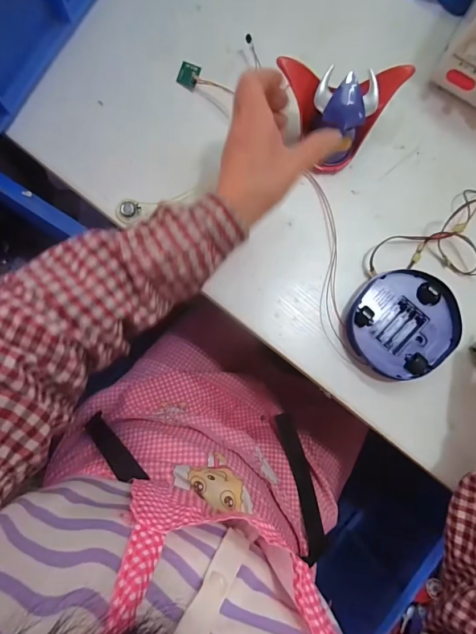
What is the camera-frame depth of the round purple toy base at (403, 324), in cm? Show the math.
Edges: (344, 324), (462, 325)
Real size parallel to the image plane ≈ 12.4 cm
Apparent size = √((462 - 344)² + (325 - 324)²) = 118 px
Focal length ≈ 360 px
Depth = focal length × real size / apparent size = 360 × 12.4 / 118 = 37.8 cm
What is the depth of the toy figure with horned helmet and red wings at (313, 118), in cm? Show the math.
Edges: (278, 68), (414, 68)
Real size parallel to the image plane ≈ 14.1 cm
Apparent size = 414 - 278 = 136 px
Depth = focal length × real size / apparent size = 360 × 14.1 / 136 = 37.3 cm
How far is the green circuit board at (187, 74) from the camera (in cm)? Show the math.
Edges: (193, 64), (184, 87)
Real size parallel to the image plane ≈ 2.8 cm
Apparent size = √((193 - 184)² + (87 - 64)²) = 25 px
Depth = focal length × real size / apparent size = 360 × 2.8 / 25 = 40.3 cm
